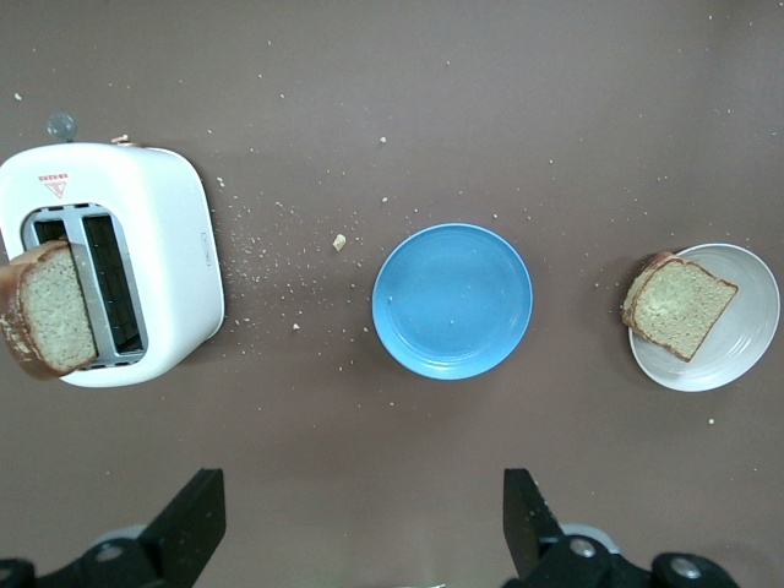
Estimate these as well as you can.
Q: Which border of the frame, left or right, lies nearest the toaster?
Options: left | right
A: left
Q: If the toaster were slid straight up to the top edge of the photo, would it still be in the left half?
Options: yes | no
A: yes
